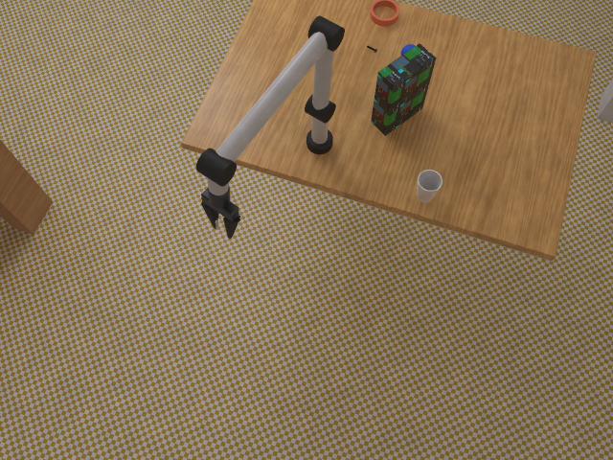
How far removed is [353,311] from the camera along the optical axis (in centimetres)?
251.9

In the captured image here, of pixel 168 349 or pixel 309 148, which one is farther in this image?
pixel 168 349

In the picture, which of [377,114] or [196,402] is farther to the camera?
[196,402]

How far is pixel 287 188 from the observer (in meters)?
2.757

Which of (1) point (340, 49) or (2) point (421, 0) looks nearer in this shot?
(1) point (340, 49)

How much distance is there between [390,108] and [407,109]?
10.4cm

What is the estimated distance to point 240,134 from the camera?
1.271 m

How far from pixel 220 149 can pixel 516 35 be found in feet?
3.754

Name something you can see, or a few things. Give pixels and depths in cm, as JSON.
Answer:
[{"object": "box", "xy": [401, 88], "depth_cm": 160.0}]

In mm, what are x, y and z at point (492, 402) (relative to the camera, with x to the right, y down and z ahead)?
(715, 663, 2364)

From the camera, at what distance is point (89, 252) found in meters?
2.639

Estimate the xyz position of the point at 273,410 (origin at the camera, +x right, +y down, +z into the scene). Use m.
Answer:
(-0.127, 0.691, 2.361)

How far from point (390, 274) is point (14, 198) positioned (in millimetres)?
1554

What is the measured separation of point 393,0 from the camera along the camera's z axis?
6.503ft

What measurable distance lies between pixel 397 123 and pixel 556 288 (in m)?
1.238

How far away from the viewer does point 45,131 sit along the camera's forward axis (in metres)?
2.894

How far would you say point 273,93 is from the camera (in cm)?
130.2

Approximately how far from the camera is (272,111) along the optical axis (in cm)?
130.5
